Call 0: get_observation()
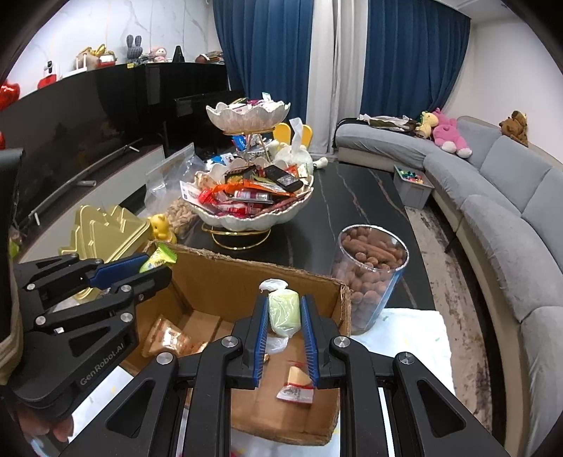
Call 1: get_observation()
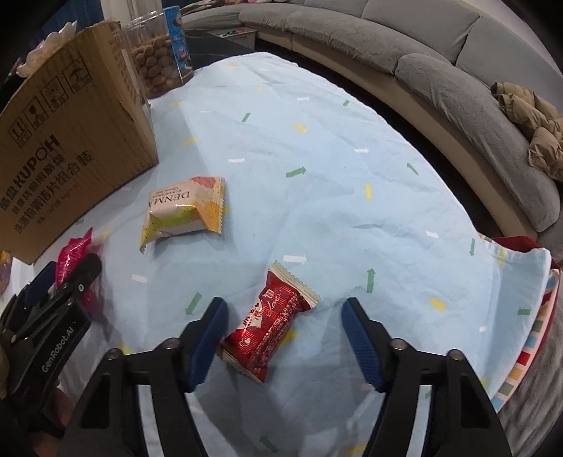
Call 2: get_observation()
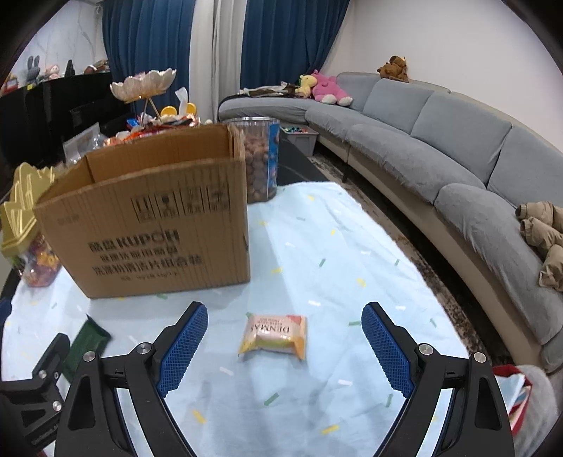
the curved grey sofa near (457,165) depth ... 84 cm
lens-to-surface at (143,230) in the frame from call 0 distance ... 33 cm
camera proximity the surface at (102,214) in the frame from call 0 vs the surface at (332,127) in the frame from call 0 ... the surface at (102,214) in the frame from call 0
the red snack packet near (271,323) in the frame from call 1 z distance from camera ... 10 cm
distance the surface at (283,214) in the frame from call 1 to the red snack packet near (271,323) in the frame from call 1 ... 7 cm
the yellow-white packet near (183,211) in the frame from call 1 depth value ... 12 cm
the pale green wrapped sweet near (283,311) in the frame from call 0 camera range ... 11 cm
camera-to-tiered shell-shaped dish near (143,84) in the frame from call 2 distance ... 34 cm
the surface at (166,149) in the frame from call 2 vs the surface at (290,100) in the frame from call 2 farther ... the surface at (290,100) in the frame from call 2
